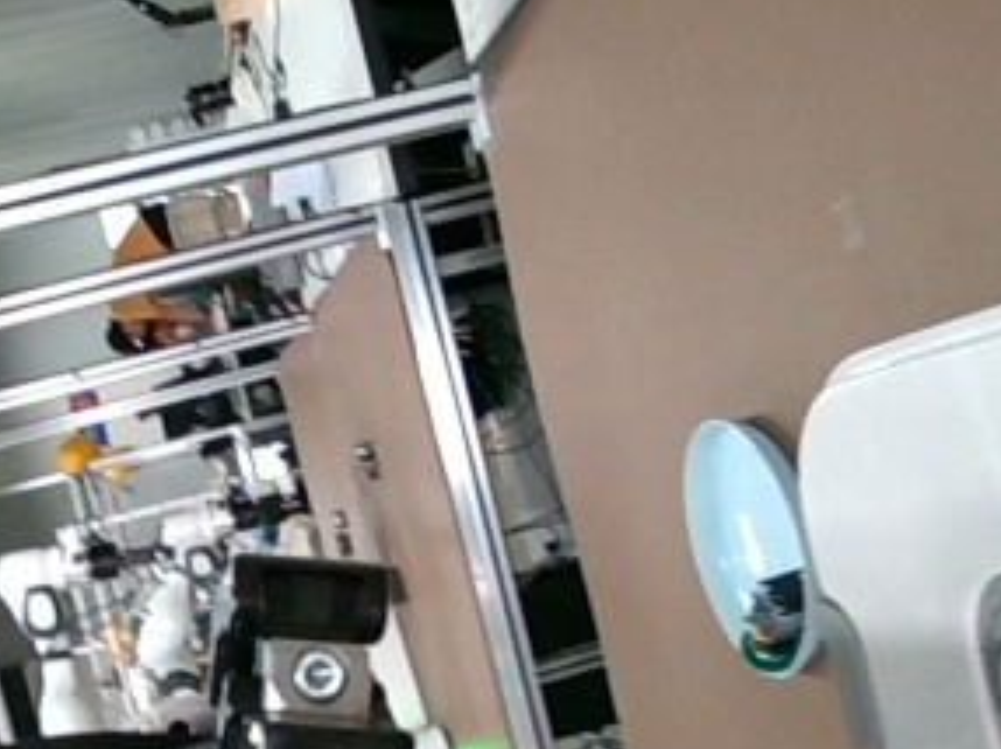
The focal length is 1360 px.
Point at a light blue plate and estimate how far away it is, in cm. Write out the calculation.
Position in the image: (740, 484)
Endpoints: (726, 421), (774, 676)
Span in pixels = sqrt((774 - 726)^2 + (676 - 421)^2) = 259 px
Real span ≈ 18.4 cm
Depth = focal length * real span / span in pixels = 1360 * 18.4 / 259 = 96.6 cm
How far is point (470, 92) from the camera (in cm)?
138.9
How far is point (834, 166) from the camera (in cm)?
74.1
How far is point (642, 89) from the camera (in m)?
0.975
